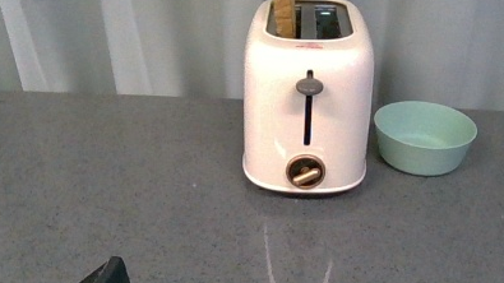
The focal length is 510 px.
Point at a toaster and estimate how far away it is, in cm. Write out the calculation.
Location: (309, 82)
Endpoints: (244, 94), (370, 96)
Size in the image = √((370 − 244)² + (96 − 94)²) = 126 px
True size ≈ 12.1 cm
Distance = focal length × true size / size in the image = 510 × 12.1 / 126 = 49.0 cm
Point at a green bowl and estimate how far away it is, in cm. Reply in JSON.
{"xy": [422, 148], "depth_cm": 55.9}
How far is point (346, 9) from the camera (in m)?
0.596
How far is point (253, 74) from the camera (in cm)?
48.1
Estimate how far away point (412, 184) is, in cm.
58.0
